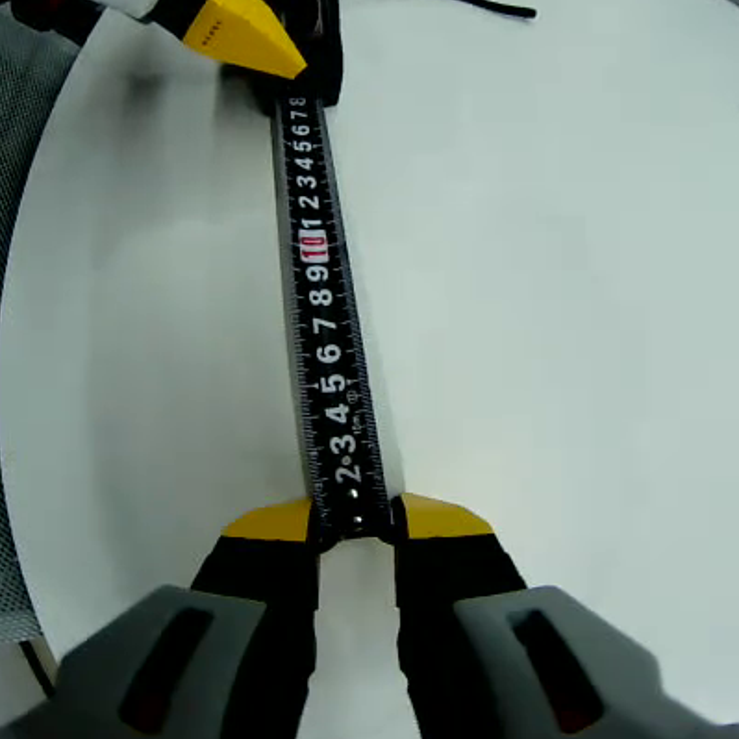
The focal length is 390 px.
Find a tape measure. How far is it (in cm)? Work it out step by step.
Pixel: (336, 406)
Endpoints: (287, 324), (357, 313)
Size in pixels = √((357 - 287)² + (324 - 313)²) = 71 px
Physical size ≈ 2.4 cm
Distance = focal length · physical size / size in pixels = 390 · 2.4 / 71 = 13.2 cm
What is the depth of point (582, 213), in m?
0.155
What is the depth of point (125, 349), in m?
0.141
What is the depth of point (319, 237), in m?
0.138
